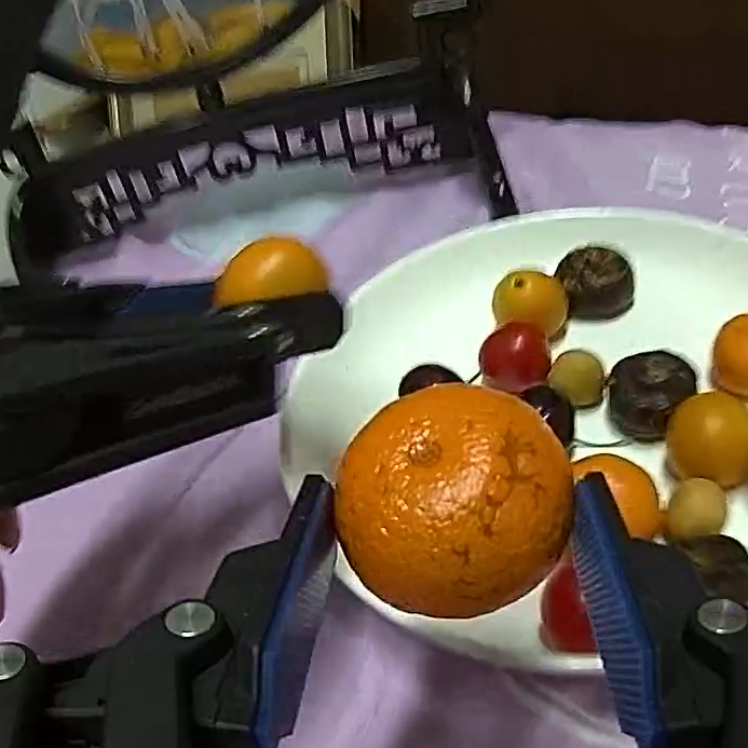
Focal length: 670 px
**To grasp the dimpled orange, what opening width is needed?**
4.2 cm

**What's the z-distance of the dimpled orange from the camera?**
10.7 cm

